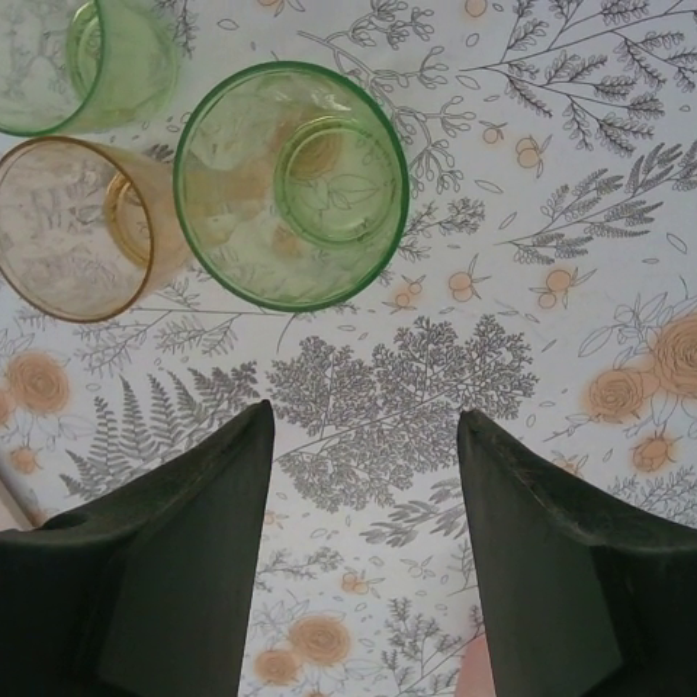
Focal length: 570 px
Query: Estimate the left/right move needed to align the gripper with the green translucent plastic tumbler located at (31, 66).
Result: Left 15.6 cm.
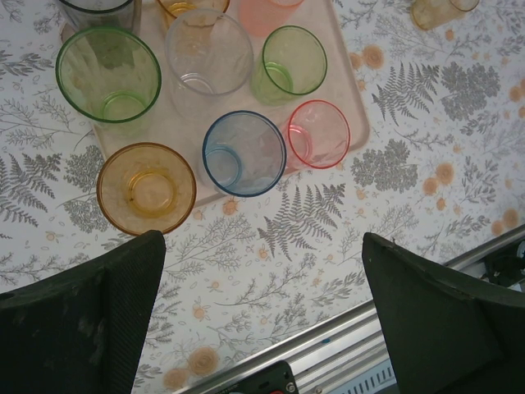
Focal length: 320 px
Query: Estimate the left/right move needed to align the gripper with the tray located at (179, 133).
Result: Left 11.1 cm.
